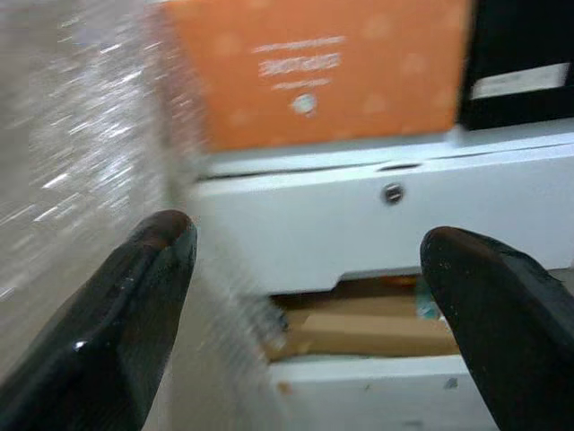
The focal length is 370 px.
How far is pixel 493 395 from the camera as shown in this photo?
2.82 inches

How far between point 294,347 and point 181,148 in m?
0.32

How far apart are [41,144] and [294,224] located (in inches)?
9.29

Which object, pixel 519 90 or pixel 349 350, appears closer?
pixel 519 90

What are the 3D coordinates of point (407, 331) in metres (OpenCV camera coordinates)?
(0.157, 0.155, 0.487)

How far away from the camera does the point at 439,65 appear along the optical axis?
29.6cm

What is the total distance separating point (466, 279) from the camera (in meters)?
0.08

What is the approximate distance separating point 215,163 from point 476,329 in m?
0.31

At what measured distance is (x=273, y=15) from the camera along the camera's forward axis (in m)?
0.28

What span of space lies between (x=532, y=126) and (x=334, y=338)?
34.2 centimetres

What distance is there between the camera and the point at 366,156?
1.152 feet

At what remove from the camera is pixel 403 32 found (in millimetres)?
285

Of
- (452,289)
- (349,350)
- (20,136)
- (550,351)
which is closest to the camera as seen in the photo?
(550,351)

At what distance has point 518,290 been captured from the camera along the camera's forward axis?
0.07m

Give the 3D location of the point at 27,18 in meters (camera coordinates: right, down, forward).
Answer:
(-0.123, -0.092, 0.170)

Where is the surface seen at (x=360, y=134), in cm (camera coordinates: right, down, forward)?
(6.4, -7.5, 33.3)

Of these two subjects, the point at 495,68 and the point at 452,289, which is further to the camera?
the point at 495,68

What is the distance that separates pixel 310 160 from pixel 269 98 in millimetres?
71

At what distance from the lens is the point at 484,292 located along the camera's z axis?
2.92 inches

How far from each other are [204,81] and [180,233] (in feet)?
0.84

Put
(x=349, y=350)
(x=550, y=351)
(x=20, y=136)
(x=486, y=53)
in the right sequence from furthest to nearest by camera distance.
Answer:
1. (x=349, y=350)
2. (x=486, y=53)
3. (x=20, y=136)
4. (x=550, y=351)

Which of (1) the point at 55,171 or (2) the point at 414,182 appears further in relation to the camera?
(2) the point at 414,182

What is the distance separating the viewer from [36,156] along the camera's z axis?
163mm
